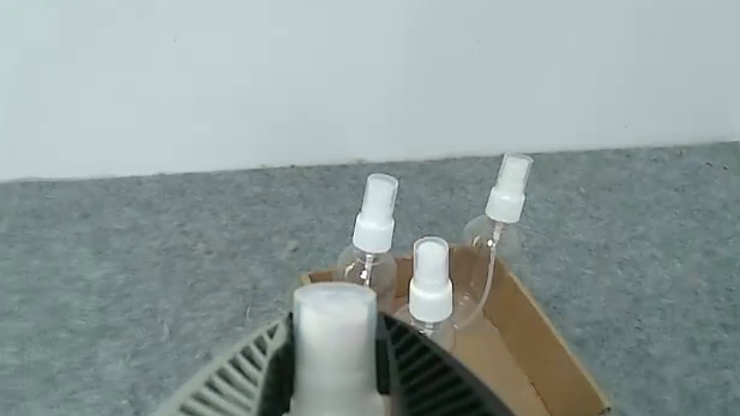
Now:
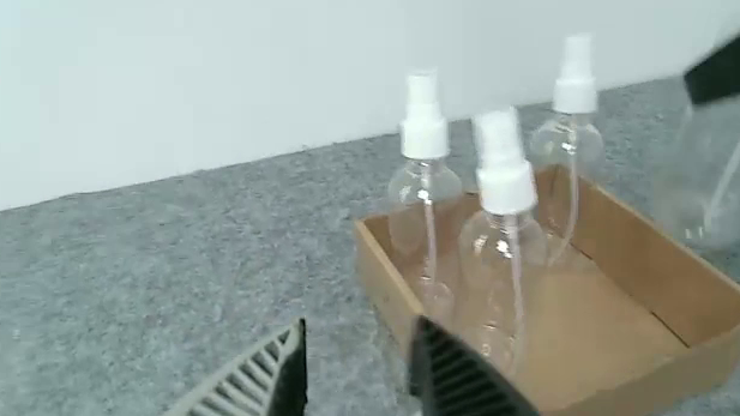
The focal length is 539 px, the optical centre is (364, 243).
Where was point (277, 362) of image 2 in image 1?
on the gripper
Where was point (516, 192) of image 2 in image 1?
[436, 308]
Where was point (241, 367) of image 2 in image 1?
on the gripper
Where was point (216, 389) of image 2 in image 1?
on the gripper
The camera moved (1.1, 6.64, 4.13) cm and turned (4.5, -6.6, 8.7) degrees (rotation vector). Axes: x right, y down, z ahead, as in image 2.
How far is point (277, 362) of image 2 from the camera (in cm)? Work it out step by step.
Same point in image 1: it moves with the camera, so can't triangulate
Depth by eye ≈ 11.0 cm
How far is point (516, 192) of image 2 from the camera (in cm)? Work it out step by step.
Same point in image 1: (436, 308)
Lens distortion: small
Without the rotation = (436, 308) rotated by (-4.5, 6.6, -8.7) degrees = (514, 336)
Disparity in y = 336 - 192 = 144 px
Pixels from centre = 336 - 243 = 93 px
Depth = (focal length × move down - pixels from centre × move ahead) / disparity = (539 × 6.64 - 93 × 4.13) / 144 = (3578.96 - 384.09) / 144 = 3194.87 / 144 = 22.2 cm
